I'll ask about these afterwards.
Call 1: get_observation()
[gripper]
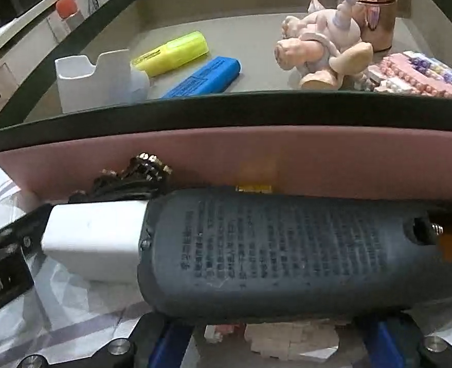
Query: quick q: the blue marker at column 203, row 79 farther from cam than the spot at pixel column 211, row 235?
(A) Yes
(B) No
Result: A
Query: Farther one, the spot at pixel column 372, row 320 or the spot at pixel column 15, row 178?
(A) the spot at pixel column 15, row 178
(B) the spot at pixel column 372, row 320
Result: A
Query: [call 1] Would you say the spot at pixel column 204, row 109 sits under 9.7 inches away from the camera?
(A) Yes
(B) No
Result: A
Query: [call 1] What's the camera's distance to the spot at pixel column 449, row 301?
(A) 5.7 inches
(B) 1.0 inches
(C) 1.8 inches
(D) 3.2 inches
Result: D
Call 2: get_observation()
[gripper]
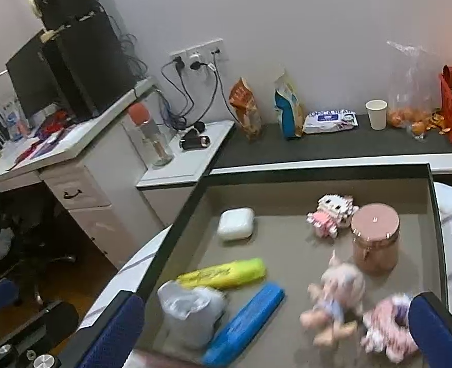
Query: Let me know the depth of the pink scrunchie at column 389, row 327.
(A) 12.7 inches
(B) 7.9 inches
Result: B
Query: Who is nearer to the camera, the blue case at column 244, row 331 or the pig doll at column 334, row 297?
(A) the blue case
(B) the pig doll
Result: B
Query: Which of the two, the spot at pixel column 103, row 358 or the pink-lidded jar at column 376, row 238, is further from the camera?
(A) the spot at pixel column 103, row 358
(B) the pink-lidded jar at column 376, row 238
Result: B
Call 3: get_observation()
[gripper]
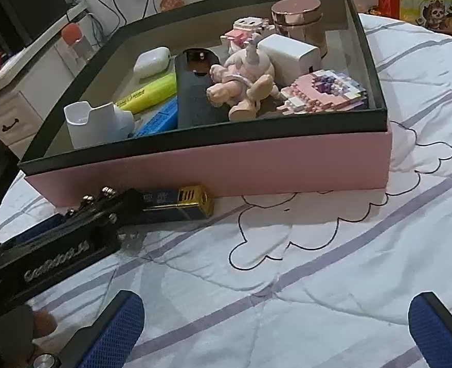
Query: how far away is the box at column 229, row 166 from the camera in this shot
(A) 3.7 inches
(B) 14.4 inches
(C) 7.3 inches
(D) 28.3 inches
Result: C
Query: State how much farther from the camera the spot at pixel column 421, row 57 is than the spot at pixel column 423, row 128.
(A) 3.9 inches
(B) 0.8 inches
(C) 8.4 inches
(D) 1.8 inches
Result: D
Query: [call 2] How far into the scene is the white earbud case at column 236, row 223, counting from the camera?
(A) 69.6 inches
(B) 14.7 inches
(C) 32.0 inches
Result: B
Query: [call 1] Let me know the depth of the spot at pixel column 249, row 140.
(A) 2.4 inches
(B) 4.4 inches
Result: B
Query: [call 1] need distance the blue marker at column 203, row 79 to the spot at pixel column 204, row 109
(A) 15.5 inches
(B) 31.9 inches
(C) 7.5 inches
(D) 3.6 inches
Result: D
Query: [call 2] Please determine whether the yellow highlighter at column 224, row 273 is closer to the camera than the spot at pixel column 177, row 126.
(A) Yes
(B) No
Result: A
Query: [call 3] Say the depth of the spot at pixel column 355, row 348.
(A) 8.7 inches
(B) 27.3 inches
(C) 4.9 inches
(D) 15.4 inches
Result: C
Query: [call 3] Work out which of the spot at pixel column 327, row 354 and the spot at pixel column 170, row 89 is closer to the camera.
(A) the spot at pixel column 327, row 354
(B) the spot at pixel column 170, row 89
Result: A
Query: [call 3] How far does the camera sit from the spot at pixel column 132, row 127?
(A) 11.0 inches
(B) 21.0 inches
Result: A
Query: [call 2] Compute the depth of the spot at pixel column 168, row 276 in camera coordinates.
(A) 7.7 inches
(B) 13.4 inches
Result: B
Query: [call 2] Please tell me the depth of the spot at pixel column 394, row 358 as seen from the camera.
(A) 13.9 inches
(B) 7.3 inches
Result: B
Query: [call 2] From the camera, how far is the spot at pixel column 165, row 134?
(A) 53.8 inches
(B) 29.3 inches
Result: A
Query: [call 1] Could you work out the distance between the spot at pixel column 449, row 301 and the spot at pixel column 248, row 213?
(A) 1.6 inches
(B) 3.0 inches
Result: B
